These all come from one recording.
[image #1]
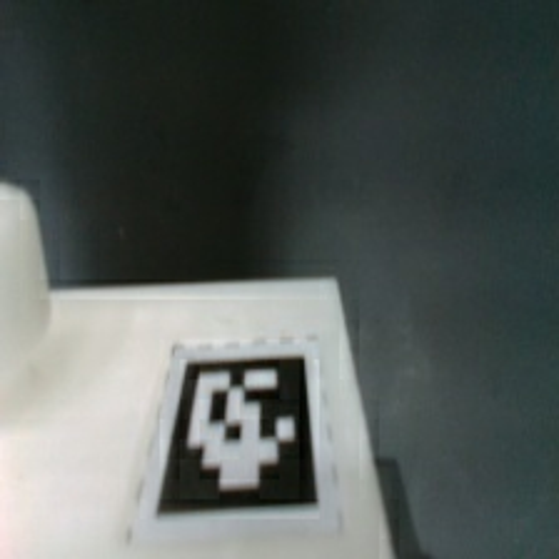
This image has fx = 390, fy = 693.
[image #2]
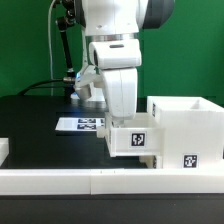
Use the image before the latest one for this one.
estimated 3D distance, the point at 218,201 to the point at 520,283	10.6 centimetres
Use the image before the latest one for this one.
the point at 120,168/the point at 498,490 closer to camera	the point at 120,168
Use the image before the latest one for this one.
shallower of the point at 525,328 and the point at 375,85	the point at 375,85
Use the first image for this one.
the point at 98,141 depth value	12.3 centimetres
